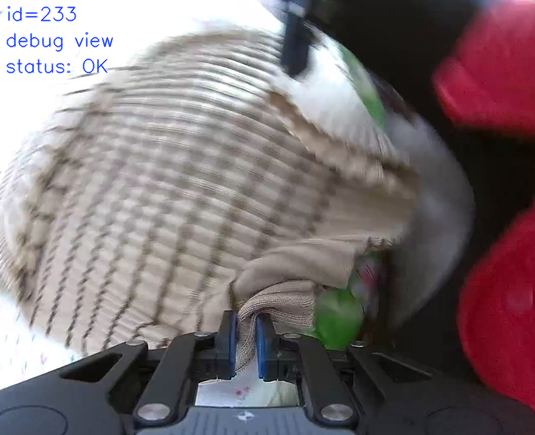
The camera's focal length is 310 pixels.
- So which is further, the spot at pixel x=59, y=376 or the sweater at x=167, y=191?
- The sweater at x=167, y=191.
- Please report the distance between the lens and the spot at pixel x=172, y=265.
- Approx. 0.229 metres.
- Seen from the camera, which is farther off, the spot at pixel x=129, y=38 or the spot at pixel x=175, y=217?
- The spot at pixel x=129, y=38.
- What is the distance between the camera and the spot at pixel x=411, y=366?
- Approx. 0.076 metres.
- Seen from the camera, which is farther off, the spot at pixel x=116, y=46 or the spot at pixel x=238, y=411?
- The spot at pixel x=116, y=46.
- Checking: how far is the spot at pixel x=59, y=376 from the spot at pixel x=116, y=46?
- Approx. 0.422 metres.
